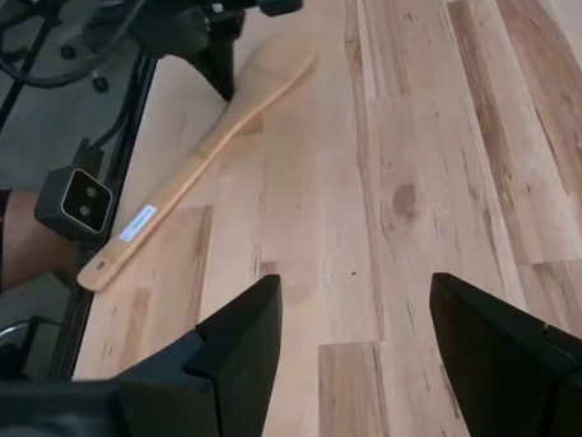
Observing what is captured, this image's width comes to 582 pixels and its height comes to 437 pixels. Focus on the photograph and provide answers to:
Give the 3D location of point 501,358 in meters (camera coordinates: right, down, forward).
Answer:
(0.037, 0.025, 0.069)

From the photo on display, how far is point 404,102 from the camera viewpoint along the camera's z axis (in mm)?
346

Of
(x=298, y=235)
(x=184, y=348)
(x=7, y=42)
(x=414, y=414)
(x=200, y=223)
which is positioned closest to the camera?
(x=184, y=348)

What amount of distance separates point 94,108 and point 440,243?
196.5cm

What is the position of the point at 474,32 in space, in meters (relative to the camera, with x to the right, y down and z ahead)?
(0.169, -0.171, 0.366)

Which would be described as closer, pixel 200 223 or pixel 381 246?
pixel 381 246

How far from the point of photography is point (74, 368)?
308 mm

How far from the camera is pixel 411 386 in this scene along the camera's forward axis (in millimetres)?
239

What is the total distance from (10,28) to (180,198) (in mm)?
2939

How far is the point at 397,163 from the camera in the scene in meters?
0.32

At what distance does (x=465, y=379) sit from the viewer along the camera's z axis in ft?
0.27

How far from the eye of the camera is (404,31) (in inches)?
15.36

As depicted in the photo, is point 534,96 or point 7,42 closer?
point 534,96

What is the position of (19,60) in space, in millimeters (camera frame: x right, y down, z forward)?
(-1469, -859, 2345)

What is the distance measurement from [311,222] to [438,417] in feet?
0.51

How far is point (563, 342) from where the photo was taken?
0.06m

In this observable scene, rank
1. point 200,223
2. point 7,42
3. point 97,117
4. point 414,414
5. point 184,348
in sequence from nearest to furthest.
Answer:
point 184,348 < point 414,414 < point 200,223 < point 97,117 < point 7,42

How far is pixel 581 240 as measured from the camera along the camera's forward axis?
25.1cm

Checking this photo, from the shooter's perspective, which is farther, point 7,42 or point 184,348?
point 7,42

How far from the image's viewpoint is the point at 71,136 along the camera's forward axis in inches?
72.61

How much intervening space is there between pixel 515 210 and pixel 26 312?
145.8 cm

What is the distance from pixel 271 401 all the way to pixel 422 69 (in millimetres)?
297

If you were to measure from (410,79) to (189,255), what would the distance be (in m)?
0.24
